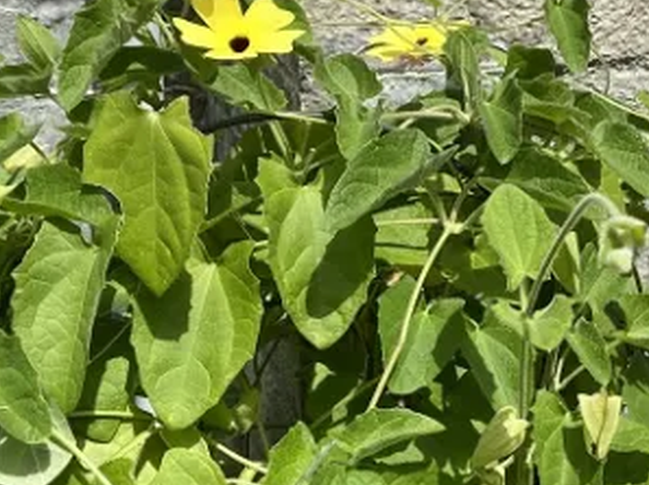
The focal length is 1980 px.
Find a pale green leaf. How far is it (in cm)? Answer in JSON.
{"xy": [151, 182], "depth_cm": 66.7}
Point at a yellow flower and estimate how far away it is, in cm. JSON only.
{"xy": [239, 27], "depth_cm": 70.6}
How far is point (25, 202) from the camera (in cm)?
66.1
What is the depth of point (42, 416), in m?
0.637
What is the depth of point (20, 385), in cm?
64.0
